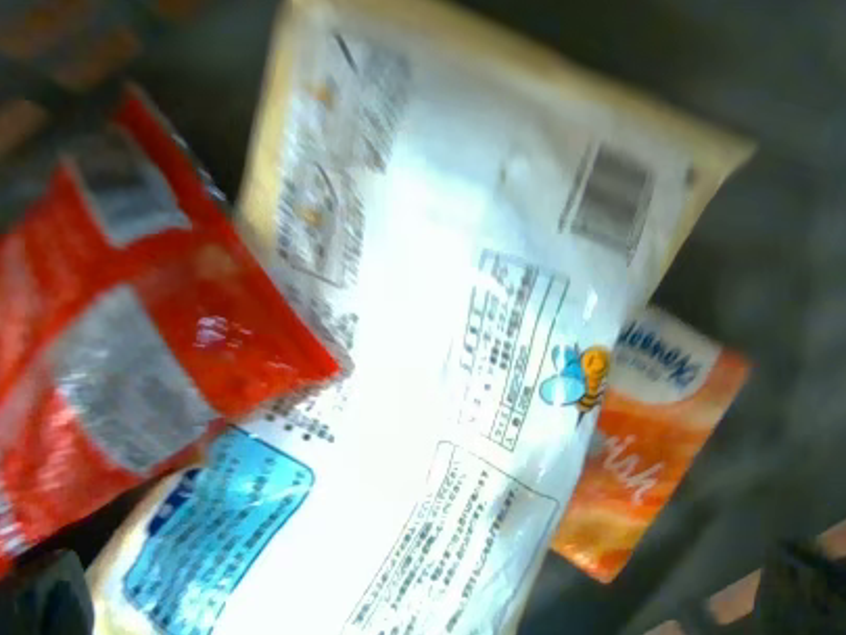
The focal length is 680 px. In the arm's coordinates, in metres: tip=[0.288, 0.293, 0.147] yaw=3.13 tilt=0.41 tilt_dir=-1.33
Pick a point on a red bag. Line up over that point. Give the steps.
Red bag: pixel (38, 387)
Where the gripper would land: (461, 450)
Offset right in the image: about -0.114 m
Offset up in the image: about 0.016 m
Image right, in the arm's axes = (cos(yaw), sin(yaw)) = (cos(3.13), sin(3.13)) = (-1.000, 0.012)
Image up, in the arm's axes = (-sin(yaw), cos(yaw)) = (-0.012, -1.000)
Move = offset right * image right + offset up * image up = -0.114 * (-1.000, 0.012) + 0.016 * (-0.012, -1.000) = (0.114, -0.017) m
New position = tip + move = (0.288, 0.293) + (0.114, -0.017) = (0.402, 0.276) m
Length of the move = sqrt(0.114^2 + (-0.017)^2) = 0.115 m
Lined up before the move (within 0.02 m)? 0.115 >= 0.02, so no
